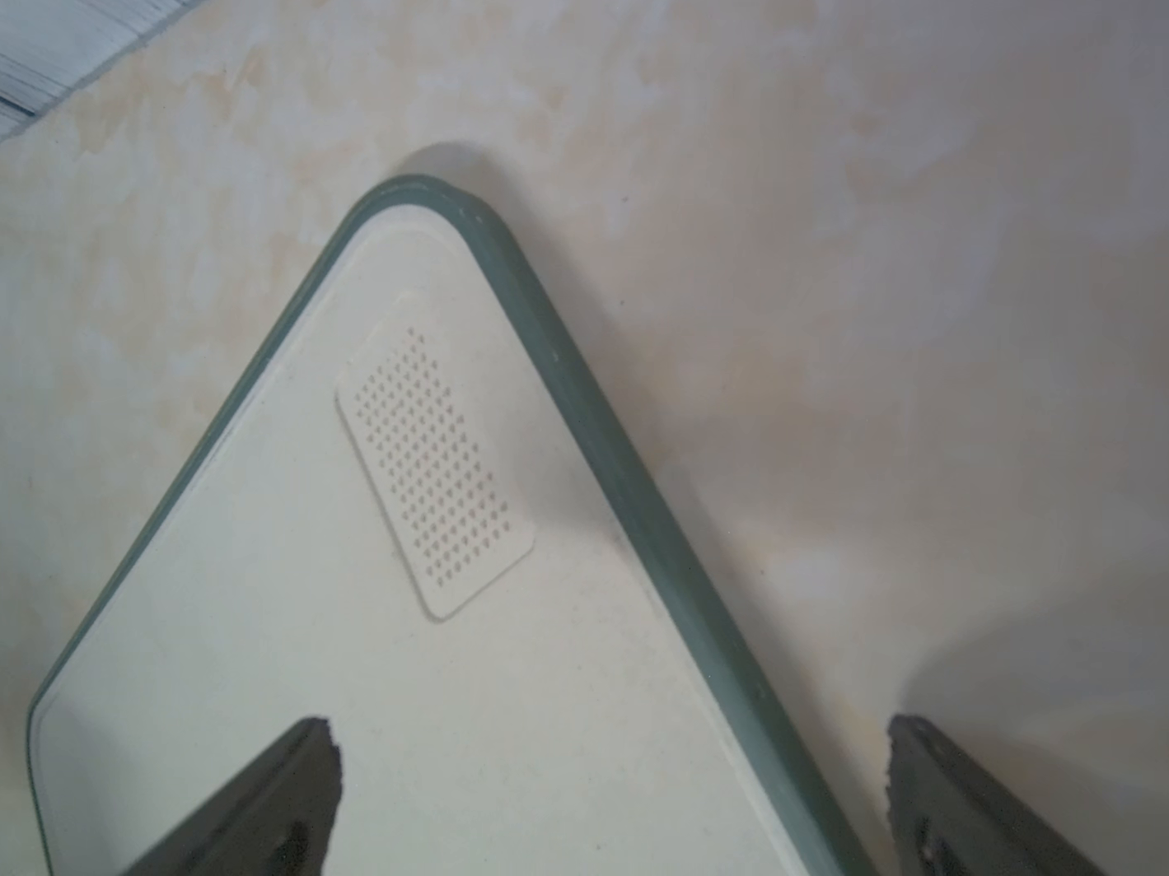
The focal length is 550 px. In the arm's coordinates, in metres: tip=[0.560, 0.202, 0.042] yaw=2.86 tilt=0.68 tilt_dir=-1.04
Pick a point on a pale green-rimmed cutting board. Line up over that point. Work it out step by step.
Pale green-rimmed cutting board: at (435, 743)
Where the gripper would land: (687, 645)
Offset right in the image ≈ -0.074 m
Offset up in the image ≈ -0.041 m
Image right, in the arm's axes = (cos(yaw), sin(yaw)) = (cos(2.86), sin(2.86)) = (-0.961, 0.278)
Image up, in the arm's axes = (-sin(yaw), cos(yaw)) = (-0.278, -0.961)
Move = offset right · image right + offset up · image up = -0.074 · (-0.961, 0.278) + (-0.041) · (-0.278, -0.961) = (0.083, 0.019) m
New position = tip + move = (0.560, 0.202) + (0.083, 0.019) = (0.643, 0.221) m
Length of the move = √(0.083² + 0.019²) = 0.085 m
Lined up before the move (within 0.02 m)? 0.085 ≥ 0.02, so no
